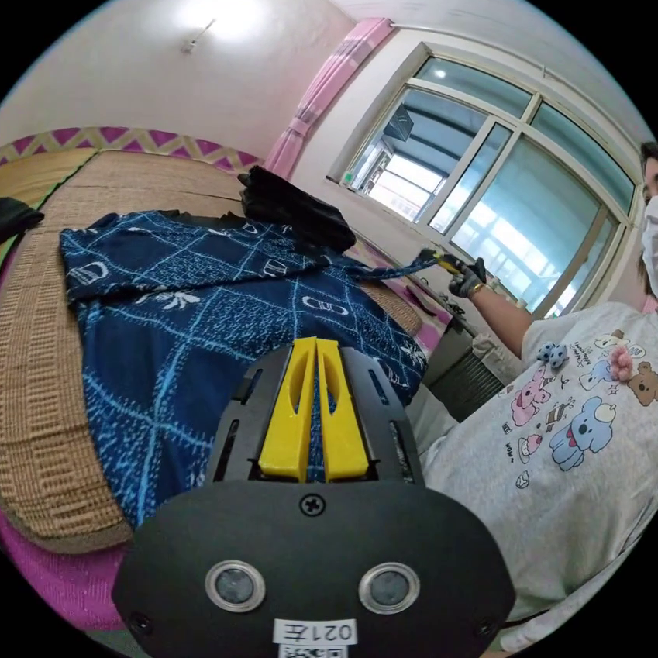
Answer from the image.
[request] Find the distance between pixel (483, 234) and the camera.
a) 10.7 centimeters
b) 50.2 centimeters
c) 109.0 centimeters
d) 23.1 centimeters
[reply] c
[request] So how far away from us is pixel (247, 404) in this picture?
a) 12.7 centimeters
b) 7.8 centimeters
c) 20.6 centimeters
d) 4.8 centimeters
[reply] b
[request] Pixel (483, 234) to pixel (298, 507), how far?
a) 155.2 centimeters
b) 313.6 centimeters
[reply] a
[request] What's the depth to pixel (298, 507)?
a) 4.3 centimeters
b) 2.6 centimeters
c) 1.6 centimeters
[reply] a
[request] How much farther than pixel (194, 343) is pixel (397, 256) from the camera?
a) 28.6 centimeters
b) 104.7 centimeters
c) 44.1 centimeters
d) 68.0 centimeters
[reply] b
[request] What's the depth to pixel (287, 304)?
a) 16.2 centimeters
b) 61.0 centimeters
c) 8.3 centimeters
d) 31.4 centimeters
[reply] d
